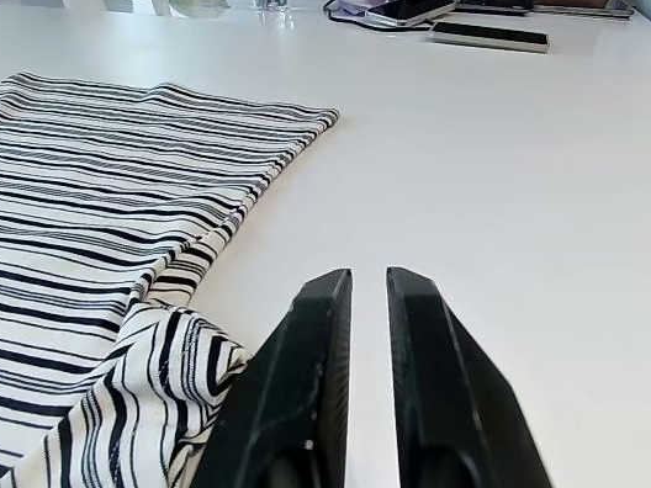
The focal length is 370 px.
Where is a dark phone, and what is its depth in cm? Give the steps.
Pixel: (490, 36)
Opposite edges: (430, 31), (548, 44)
Apparent size = sqrt((548 - 430)**2 + (44 - 31)**2) = 119 px
True size ~ 15.7 cm
Distance = focal length * true size / apparent size = 370 * 15.7 / 119 = 48.8 cm
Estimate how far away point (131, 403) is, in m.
0.128
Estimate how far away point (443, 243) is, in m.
0.213
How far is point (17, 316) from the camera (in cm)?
16.4
